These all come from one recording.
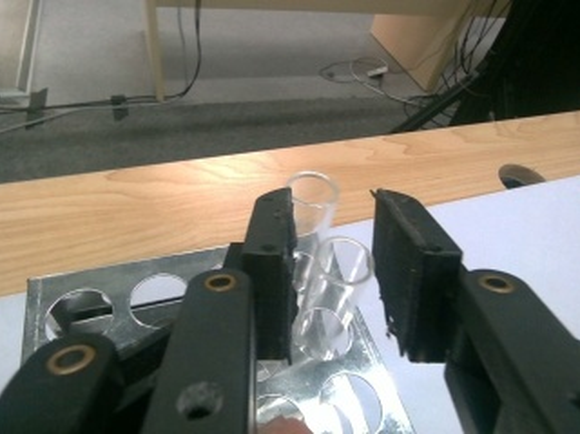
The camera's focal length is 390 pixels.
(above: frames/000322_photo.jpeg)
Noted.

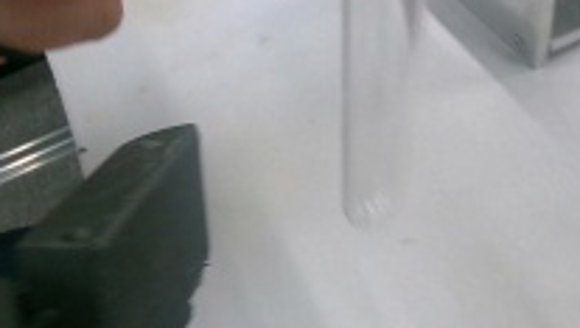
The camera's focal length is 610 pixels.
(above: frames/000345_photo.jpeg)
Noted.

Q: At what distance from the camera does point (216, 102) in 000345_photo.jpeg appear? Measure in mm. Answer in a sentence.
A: That's 302 mm.
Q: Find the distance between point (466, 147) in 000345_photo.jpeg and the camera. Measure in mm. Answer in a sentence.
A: It's 250 mm away.
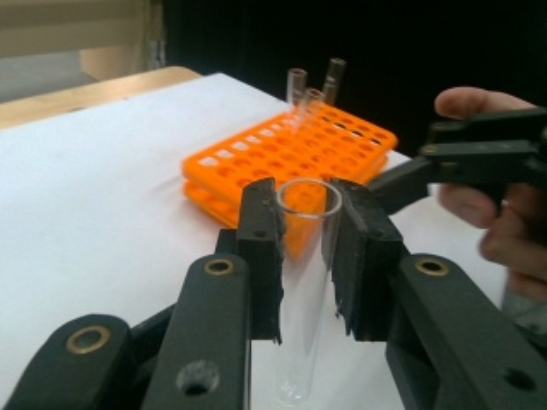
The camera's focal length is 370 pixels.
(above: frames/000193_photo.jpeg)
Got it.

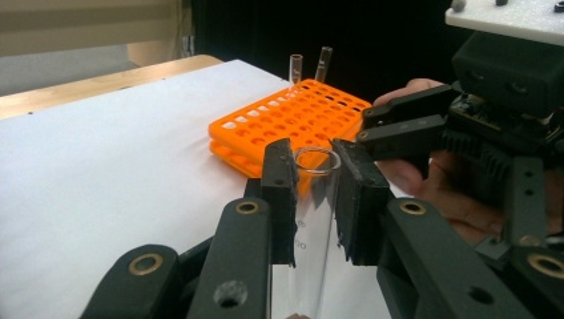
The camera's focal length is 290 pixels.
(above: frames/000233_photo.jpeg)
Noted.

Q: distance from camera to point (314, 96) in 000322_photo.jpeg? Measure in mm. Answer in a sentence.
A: I'd say 1629 mm.
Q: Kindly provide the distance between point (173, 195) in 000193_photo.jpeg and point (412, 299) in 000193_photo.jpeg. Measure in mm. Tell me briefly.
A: roughly 318 mm
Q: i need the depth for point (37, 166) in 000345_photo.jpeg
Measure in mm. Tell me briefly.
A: About 1251 mm from the camera.
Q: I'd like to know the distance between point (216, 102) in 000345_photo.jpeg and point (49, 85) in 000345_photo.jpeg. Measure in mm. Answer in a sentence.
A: I'd say 1191 mm.
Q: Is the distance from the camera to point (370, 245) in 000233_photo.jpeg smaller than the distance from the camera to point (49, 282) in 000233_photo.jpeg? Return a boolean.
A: True
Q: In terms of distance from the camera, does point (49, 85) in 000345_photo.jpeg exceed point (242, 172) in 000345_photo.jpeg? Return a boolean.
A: True
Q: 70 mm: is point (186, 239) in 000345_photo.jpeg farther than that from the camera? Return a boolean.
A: True
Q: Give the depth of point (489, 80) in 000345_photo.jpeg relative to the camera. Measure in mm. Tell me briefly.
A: 272 mm.
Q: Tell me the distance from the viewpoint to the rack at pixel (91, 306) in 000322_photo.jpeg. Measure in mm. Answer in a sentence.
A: That's 122 mm.
